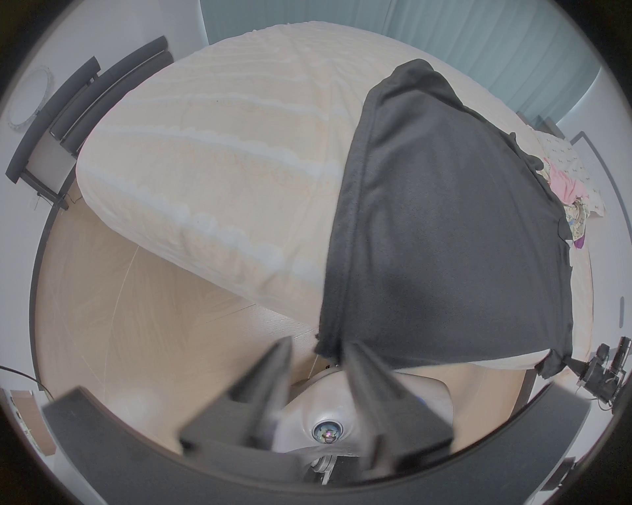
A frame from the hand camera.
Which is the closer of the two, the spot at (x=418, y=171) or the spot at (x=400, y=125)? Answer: Going with the spot at (x=418, y=171).
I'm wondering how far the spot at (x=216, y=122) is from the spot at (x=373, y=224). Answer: Best guess: 7.3 inches.
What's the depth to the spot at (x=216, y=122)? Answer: About 5.3 inches.
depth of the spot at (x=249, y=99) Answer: Maybe 5.8 inches.
